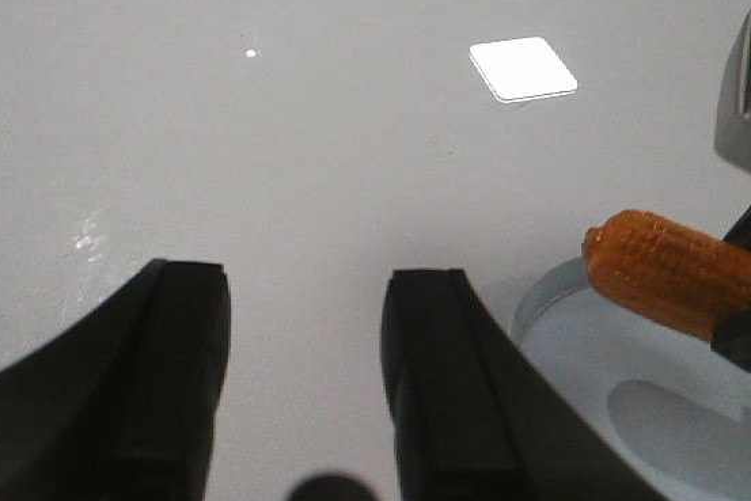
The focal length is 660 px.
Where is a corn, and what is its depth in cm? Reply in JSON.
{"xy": [662, 269], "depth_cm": 32.2}
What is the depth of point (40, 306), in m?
0.416
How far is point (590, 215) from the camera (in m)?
0.479
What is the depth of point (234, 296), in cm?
42.3
